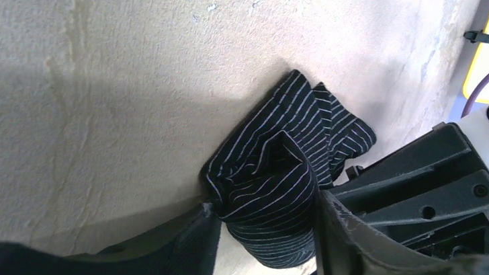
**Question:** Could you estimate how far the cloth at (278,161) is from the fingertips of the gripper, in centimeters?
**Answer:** Roughly 1.9 cm.

